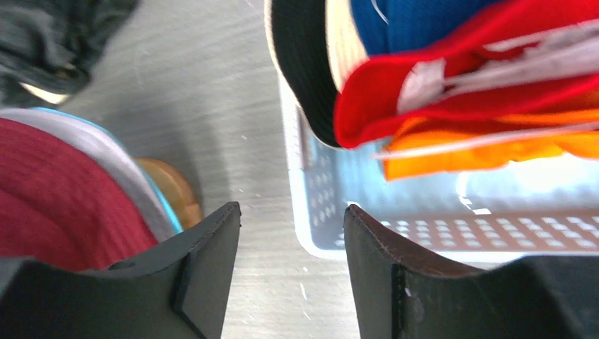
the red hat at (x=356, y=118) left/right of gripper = right
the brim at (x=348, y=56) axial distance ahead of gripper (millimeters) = 118
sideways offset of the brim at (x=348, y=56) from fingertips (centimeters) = 4 to the right
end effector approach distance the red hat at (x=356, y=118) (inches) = 3
